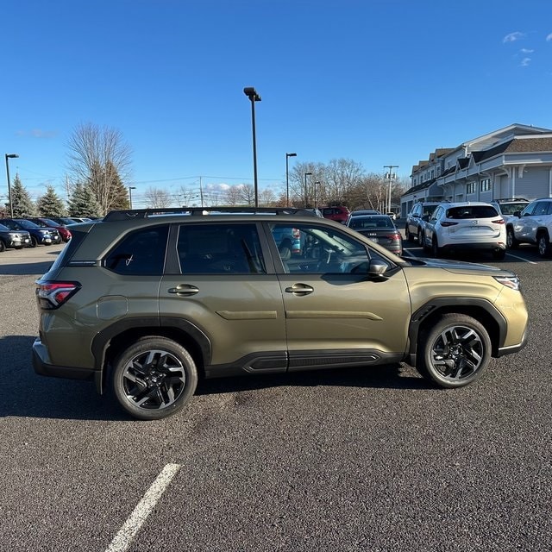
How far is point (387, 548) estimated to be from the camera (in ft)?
7.71

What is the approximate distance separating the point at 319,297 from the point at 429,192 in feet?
179

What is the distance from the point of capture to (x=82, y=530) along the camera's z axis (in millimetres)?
2557

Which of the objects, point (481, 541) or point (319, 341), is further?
point (319, 341)

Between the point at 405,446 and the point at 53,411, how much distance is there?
3.02m

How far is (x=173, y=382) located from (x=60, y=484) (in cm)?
113

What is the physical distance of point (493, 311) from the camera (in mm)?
4230

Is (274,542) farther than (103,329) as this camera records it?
No

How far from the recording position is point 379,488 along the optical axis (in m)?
2.86

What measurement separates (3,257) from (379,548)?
859 inches

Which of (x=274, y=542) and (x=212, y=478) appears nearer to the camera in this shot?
(x=274, y=542)

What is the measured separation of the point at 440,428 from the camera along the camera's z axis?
3598 millimetres

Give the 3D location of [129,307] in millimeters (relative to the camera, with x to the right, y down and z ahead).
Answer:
(-1186, 255, 3742)

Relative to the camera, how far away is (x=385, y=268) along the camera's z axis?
3.95m

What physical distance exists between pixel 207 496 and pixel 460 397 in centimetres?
247

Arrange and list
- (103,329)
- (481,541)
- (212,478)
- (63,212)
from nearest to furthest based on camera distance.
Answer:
(481,541) < (212,478) < (103,329) < (63,212)

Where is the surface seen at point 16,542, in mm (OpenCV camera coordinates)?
(-1387, 1428, 2469)

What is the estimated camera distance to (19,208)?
183ft

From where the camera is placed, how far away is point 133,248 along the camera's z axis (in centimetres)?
393

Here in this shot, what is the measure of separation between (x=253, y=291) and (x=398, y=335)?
136 centimetres

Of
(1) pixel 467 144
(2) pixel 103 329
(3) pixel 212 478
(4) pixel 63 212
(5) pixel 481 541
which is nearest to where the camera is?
(5) pixel 481 541

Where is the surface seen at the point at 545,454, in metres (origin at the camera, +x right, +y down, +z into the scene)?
(1.85, 1.23, 3.17)

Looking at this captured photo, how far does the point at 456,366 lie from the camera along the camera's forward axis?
4312 millimetres
